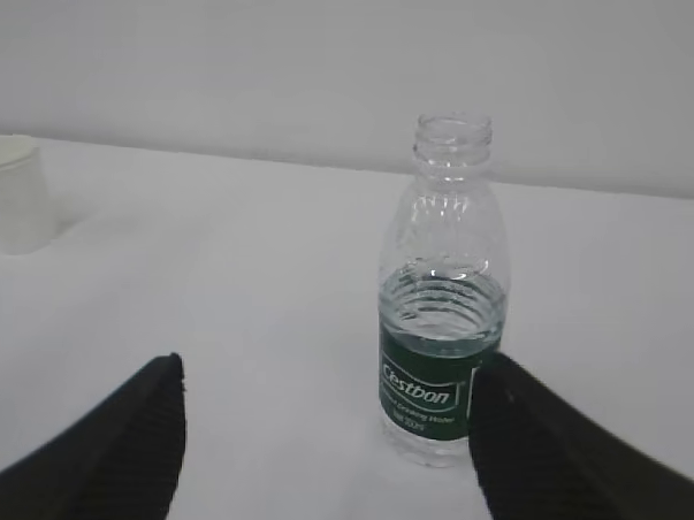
does the crushable paper cup fall within 9 inches of gripper tips Answer: Nope.
My fingers vs the bottle: how far apart, left to right? A rough figure will do. Write numbers in words. Answer: Right by two inches.
From the fingertips, how far forward (along the gripper axis) is the bottle? A rough figure will do. Write numbers in words. Answer: Four inches.
